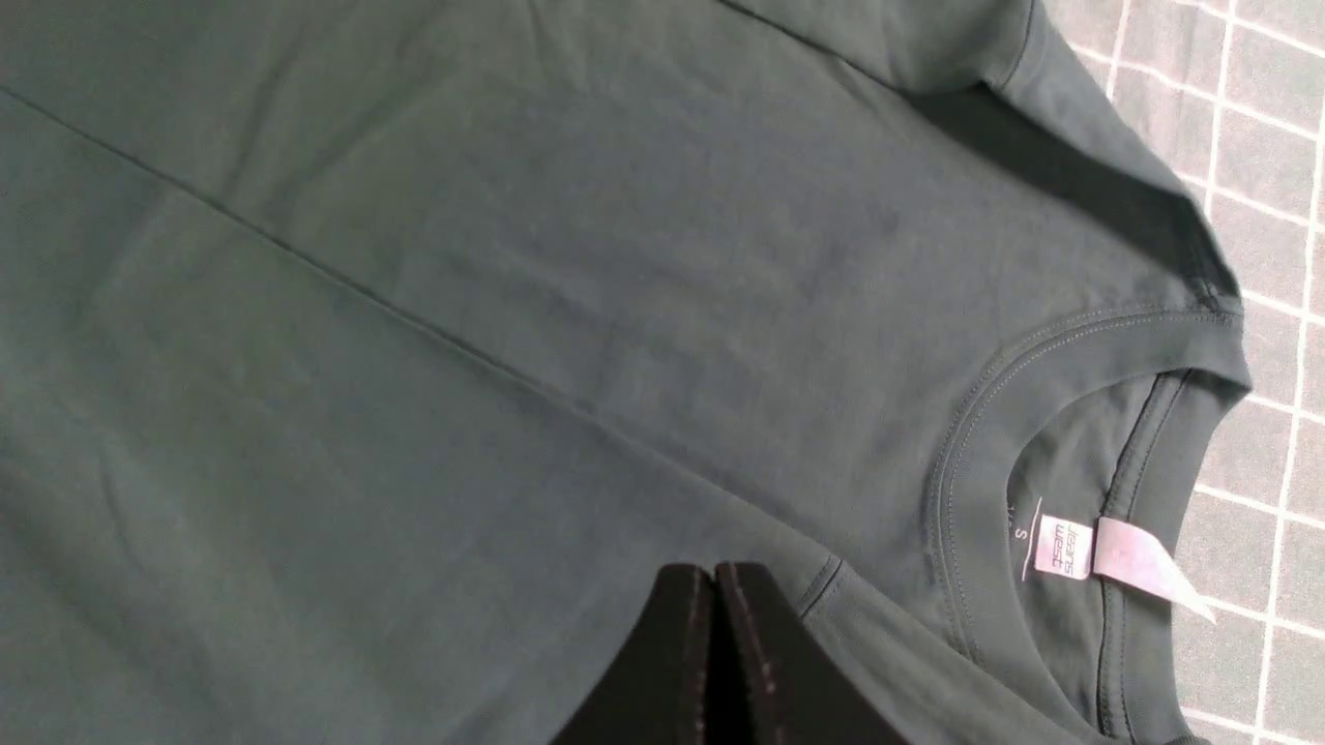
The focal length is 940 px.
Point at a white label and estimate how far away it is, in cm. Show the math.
Position in the image: (1077, 549)
Edge pixels: (1035, 542), (1091, 553)
Size in the image = sqrt((1091 - 1035)**2 + (553 - 542)**2) = 57 px
Actual size ~ 2.1 cm
Distance from the camera = focal length * actual size / size in the image = 940 * 2.1 / 57 = 34.6 cm
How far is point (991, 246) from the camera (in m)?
0.359
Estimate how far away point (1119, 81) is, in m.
0.386
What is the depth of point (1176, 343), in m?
0.364
